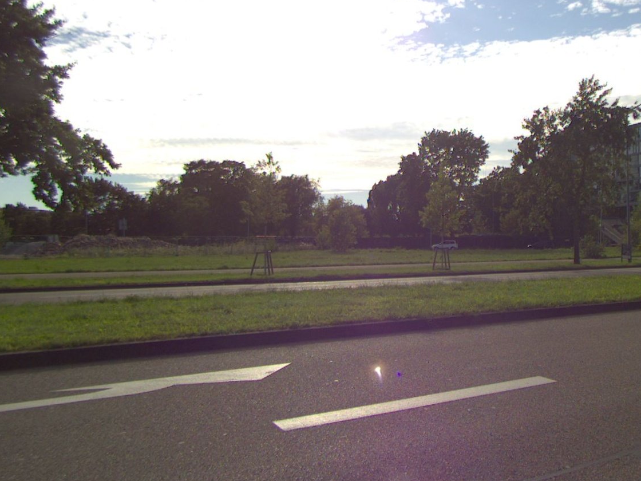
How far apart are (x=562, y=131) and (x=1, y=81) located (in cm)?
2652

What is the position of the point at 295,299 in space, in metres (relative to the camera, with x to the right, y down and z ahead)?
(-0.41, 0.97, 9.80)

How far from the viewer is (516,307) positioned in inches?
378

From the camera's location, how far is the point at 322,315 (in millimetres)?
8314

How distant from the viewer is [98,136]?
2011 cm

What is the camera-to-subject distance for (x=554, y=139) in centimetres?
3001

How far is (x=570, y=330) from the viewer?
8.12 m

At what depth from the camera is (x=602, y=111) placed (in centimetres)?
3153

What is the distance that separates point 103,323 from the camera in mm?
7505

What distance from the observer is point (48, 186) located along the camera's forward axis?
850 inches

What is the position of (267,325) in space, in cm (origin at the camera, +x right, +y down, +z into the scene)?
(-70, 110, 774)

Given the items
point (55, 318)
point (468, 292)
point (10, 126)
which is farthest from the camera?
point (10, 126)

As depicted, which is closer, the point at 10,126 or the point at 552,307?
the point at 552,307

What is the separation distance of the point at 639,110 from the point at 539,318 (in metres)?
28.4

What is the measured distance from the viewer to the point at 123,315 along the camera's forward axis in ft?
27.2

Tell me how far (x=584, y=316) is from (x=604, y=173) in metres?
28.1

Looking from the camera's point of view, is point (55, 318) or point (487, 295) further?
point (487, 295)

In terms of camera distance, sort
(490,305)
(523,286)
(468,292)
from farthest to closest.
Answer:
(523,286), (468,292), (490,305)

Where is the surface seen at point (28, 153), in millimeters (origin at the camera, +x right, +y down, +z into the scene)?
(-9400, -2733, 19142)

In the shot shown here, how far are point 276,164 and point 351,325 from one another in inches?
640

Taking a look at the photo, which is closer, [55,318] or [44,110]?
[55,318]

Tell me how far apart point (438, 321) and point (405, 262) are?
22.2 m

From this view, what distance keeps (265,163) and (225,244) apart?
44.7 m
